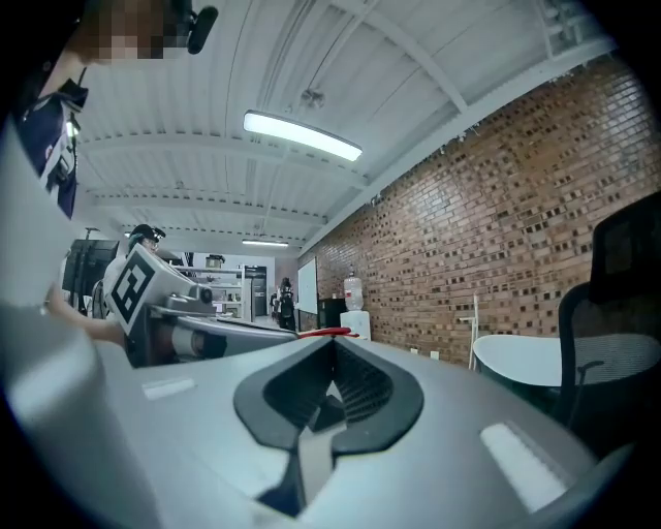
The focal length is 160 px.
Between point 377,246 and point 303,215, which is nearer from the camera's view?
point 377,246

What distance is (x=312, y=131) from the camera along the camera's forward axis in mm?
1122

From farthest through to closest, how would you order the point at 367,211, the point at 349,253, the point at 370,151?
the point at 349,253 → the point at 367,211 → the point at 370,151

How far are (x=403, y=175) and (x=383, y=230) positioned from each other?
0.738 m

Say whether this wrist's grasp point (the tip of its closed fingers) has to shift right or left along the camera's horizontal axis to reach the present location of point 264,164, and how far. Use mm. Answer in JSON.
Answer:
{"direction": "left", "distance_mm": 950}

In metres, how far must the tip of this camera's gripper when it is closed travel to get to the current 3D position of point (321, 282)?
3.400

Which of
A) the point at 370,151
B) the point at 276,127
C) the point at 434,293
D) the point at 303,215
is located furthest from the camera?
the point at 303,215

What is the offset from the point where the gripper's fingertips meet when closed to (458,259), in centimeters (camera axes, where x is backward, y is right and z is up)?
(-102.9, 108.1, 6.6)

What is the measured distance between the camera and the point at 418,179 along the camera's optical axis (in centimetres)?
147.4

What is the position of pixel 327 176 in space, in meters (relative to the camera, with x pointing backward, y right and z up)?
(-1.985, -0.077, 1.173)

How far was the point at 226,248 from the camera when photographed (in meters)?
4.119

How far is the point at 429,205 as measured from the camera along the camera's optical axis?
1.382 m

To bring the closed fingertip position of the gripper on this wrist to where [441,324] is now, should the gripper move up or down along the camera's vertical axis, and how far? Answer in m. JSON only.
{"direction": "down", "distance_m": 0.535}

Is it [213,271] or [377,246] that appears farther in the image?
[213,271]

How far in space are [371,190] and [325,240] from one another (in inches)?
61.17

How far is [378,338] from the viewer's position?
1889 mm

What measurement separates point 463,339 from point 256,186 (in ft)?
10.799

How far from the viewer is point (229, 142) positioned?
4.367 feet

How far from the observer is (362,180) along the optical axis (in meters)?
2.224

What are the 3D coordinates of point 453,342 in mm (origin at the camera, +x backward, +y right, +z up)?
(-1083, 1065, -719)

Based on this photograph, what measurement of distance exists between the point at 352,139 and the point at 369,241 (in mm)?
1350

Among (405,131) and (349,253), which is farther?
(349,253)

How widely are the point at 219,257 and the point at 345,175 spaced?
12.103ft

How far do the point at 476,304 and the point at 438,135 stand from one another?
167.2 cm

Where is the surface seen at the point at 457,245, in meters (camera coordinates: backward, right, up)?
(-1.147, 1.075, 0.139)

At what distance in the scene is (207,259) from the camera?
3330mm

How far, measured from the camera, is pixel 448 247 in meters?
1.215
